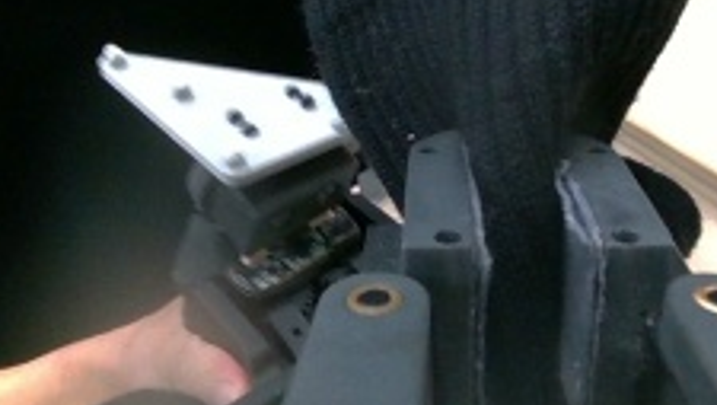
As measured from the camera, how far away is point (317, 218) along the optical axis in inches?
9.63

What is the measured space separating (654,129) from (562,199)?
31.6 cm

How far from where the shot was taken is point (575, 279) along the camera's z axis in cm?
8.4

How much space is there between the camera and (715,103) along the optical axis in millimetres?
279

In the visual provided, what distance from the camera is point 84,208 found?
1288mm

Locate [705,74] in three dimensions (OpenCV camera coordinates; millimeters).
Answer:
(145, -53, 269)

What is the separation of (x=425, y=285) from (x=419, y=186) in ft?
0.056

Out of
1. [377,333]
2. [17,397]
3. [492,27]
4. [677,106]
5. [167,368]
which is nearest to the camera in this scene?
[377,333]

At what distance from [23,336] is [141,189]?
0.356 metres

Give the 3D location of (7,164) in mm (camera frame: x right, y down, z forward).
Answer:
(-573, -67, 1218)

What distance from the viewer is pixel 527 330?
0.101m

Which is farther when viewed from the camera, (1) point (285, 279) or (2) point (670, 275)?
(1) point (285, 279)

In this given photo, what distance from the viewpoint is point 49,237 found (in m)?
1.297

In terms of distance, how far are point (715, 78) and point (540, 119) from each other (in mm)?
211

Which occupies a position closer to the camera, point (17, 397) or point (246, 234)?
point (246, 234)

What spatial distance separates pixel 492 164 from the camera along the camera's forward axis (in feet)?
0.318

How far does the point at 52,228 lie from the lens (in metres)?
1.291

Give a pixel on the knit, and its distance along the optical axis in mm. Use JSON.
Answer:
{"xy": [521, 4], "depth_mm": 92}
